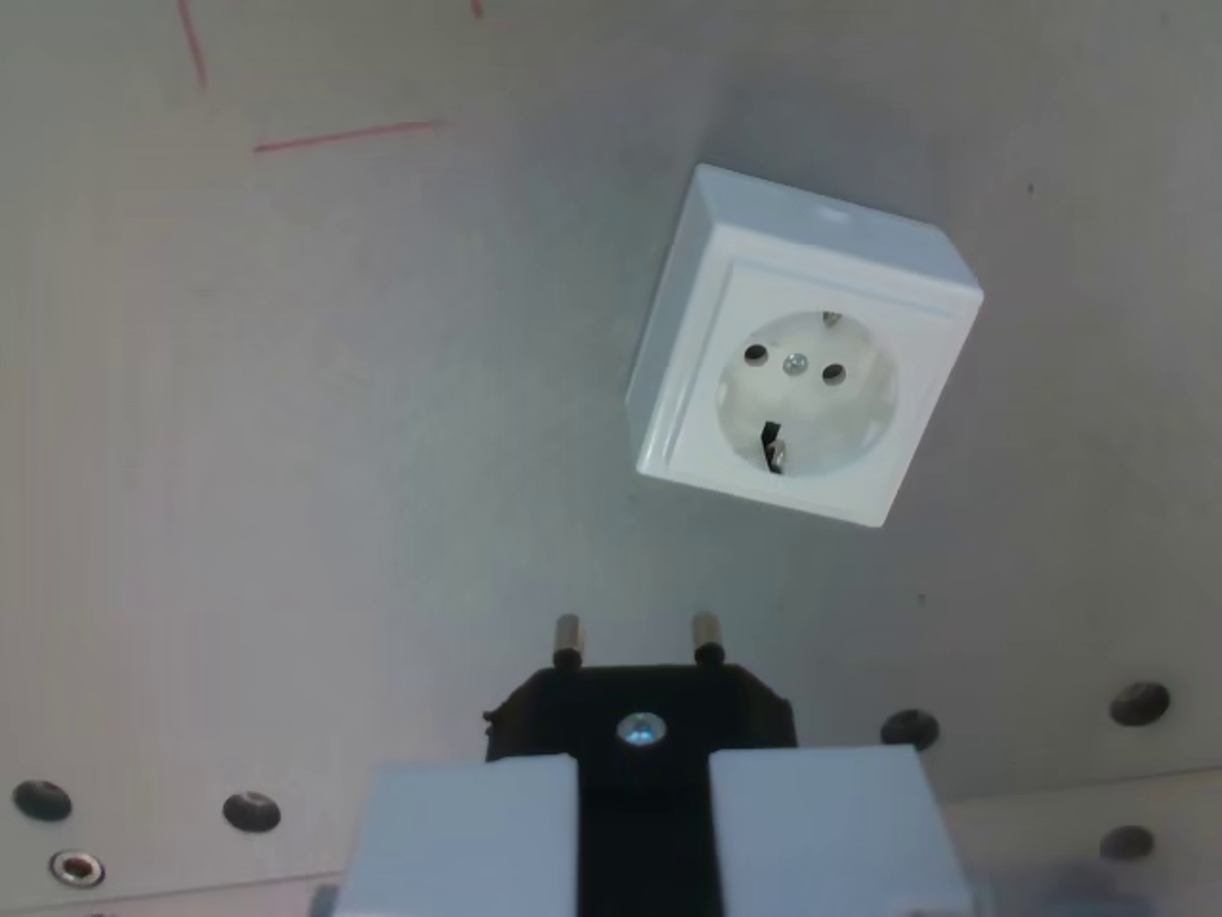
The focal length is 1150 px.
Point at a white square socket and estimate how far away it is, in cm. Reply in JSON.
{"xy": [812, 316], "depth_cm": 25.9}
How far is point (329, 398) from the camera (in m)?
0.313
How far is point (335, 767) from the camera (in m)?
0.370
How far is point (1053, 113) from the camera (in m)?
0.283
